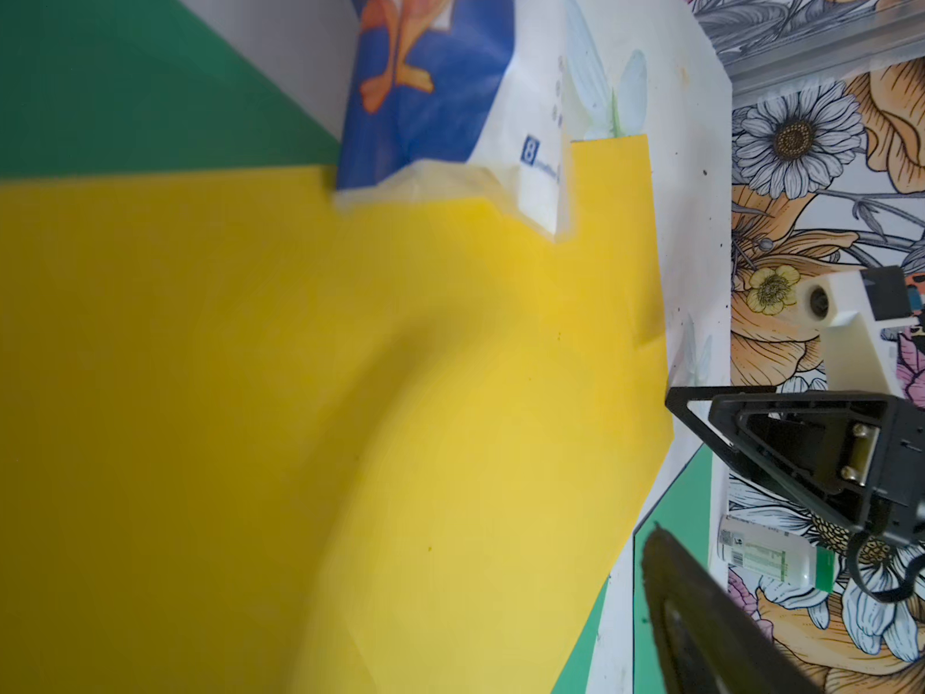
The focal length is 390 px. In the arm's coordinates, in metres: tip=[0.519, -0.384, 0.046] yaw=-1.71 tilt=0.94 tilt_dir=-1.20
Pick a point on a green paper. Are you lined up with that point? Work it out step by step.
Green paper: pixel (110, 88)
Going straight down, the gripper lands at: (428, 514)
Offset right in the picture ≈ -0.062 m
Offset up in the picture ≈ 0.089 m
Picture right, in the arm's axes = (cos(yaw), sin(yaw)) = (cos(-1.71), sin(-1.71)) = (-0.139, -0.990)
Picture up, in the arm's axes = (-sin(yaw), cos(yaw)) = (0.990, -0.139)
Move = offset right × picture right + offset up × picture up = -0.062 × (-0.139, -0.990) + 0.089 × (0.990, -0.139) = (0.097, 0.049) m
New position = tip + move = (0.519, -0.384) + (0.097, 0.049) = (0.616, -0.335) m
Length of the move = √(0.097² + 0.049²) = 0.109 m
Lined up (within 0.02 m)? 0.109 ≥ 0.02, so no
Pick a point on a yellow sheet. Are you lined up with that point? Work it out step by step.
Yellow sheet: pixel (318, 429)
Going straight down, the gripper lands at: (428, 514)
Offset right in the picture ≈ -0.031 m
Offset up in the picture ≈ 0.030 m
Picture right, in the arm's axes = (cos(yaw), sin(yaw)) = (cos(-1.71), sin(-1.71)) = (-0.139, -0.990)
Picture up, in the arm's axes = (-sin(yaw), cos(yaw)) = (0.990, -0.139)
Move = offset right × picture right + offset up × picture up = -0.031 × (-0.139, -0.990) + 0.030 × (0.990, -0.139) = (0.034, 0.027) m
New position = tip + move = (0.519, -0.384) + (0.034, 0.027) = (0.553, -0.357) m
Length of the move = √(0.034² + 0.027²) = 0.043 m
Lined up (within 0.02 m)? 0.043 ≥ 0.02, so no
